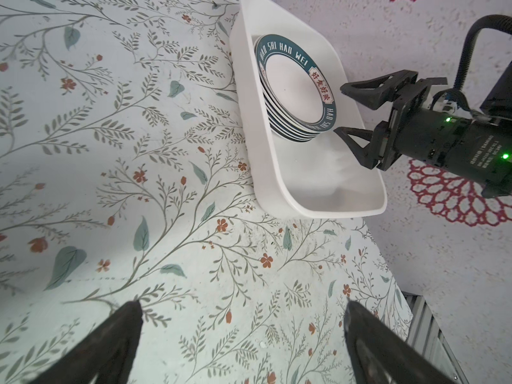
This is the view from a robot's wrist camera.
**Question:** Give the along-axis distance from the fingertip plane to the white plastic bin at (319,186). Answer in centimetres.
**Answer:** Estimated 28.3 centimetres.

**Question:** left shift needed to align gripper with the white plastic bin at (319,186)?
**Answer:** no

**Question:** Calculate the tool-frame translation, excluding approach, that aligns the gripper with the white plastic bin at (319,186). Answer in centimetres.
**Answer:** Move 13.3 centimetres to the right and 8.0 centimetres down.

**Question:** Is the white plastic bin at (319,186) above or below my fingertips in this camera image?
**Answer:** The white plastic bin at (319,186) appears above the fingertips in the camera image.

